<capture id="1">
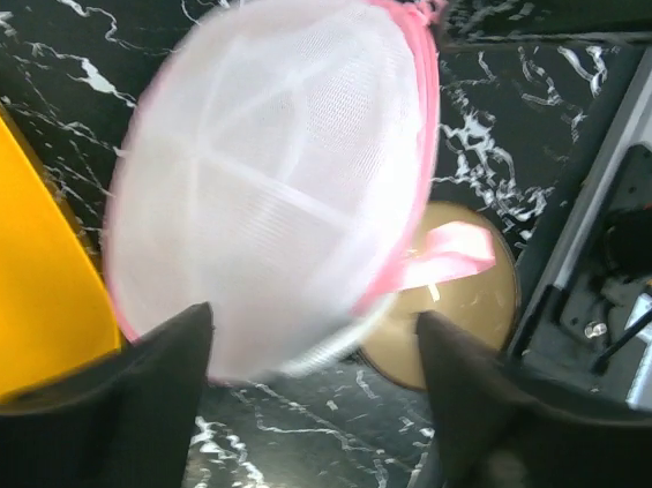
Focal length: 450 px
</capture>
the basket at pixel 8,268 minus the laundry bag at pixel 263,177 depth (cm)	13.6
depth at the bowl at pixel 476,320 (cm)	32.8
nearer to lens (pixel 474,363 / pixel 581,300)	pixel 474,363
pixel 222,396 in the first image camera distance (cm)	31.9
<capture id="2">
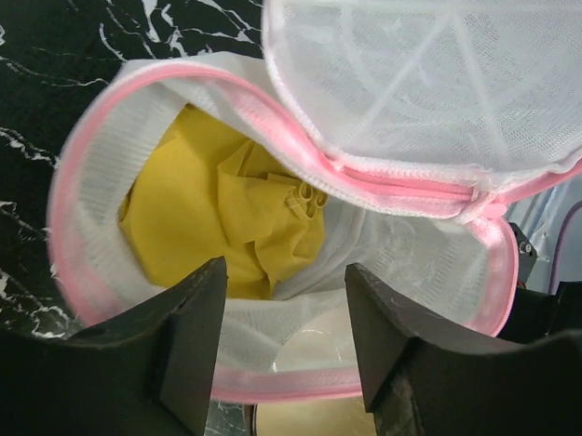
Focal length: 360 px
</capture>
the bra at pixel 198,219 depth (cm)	21.0
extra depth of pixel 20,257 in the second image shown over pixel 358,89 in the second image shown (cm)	5.0
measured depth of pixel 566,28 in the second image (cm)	13.4
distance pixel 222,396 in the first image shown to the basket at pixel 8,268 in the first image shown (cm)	16.5
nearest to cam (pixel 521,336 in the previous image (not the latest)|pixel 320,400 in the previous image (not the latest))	pixel 320,400 in the previous image (not the latest)
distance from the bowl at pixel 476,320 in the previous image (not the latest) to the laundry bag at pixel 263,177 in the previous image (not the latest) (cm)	23.3
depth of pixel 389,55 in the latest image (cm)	15.3
